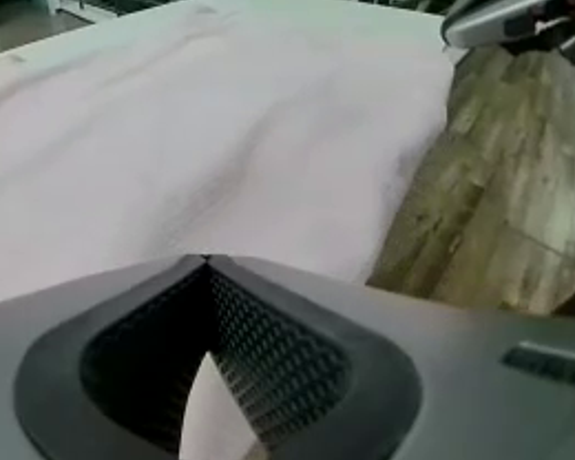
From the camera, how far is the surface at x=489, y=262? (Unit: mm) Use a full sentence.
The depth of the surface at x=489, y=262 is 1211 millimetres.
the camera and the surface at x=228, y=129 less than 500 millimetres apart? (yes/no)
Yes
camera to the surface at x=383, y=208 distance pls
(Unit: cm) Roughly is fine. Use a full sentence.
In camera coordinates, the surface at x=383, y=208 has a depth of 23 centimetres.
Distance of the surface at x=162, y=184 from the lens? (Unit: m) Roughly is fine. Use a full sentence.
Measured from the camera, the surface at x=162, y=184 is 0.21 metres away.
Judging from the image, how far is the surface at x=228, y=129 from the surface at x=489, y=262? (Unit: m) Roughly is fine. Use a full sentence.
The 3D distance between the surface at x=228, y=129 and the surface at x=489, y=262 comes to 1.24 metres.
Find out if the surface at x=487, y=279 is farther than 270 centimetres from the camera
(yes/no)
No
